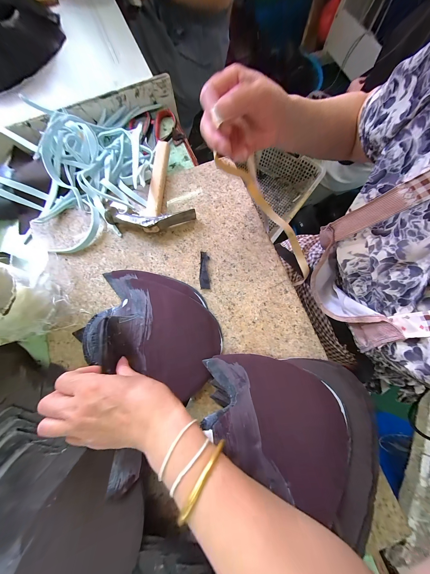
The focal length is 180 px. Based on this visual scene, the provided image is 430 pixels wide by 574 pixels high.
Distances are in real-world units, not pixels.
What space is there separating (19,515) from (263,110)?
19.41 inches

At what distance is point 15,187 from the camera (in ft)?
1.129

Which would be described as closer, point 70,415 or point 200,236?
point 70,415

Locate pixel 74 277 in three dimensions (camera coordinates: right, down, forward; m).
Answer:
(-0.234, -0.016, 0.301)

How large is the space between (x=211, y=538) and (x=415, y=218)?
0.990 feet

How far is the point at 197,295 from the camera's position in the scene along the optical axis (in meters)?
0.284

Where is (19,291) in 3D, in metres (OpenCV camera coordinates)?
(-0.246, 0.006, 0.227)

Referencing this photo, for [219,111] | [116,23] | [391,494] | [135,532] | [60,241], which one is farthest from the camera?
[116,23]

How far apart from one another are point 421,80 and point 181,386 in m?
0.408

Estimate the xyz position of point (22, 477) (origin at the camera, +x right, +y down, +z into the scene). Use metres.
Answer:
(-0.222, 0.220, 0.208)

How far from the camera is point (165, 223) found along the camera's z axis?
0.982ft

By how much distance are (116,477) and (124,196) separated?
15.82 inches

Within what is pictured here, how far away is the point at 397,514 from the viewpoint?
0.708ft

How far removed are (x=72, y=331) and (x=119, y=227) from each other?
7.34 inches

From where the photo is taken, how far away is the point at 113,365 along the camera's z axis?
232 mm

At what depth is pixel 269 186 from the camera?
919 mm

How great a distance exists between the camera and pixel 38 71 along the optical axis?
42.5cm

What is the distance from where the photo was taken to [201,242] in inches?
12.09

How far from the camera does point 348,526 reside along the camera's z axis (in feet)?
0.597

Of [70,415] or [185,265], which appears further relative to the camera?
[185,265]

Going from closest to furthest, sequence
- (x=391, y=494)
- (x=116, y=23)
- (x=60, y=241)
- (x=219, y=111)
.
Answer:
(x=219, y=111) < (x=391, y=494) < (x=60, y=241) < (x=116, y=23)

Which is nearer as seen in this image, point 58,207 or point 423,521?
point 58,207

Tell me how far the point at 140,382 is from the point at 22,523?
19.7 centimetres
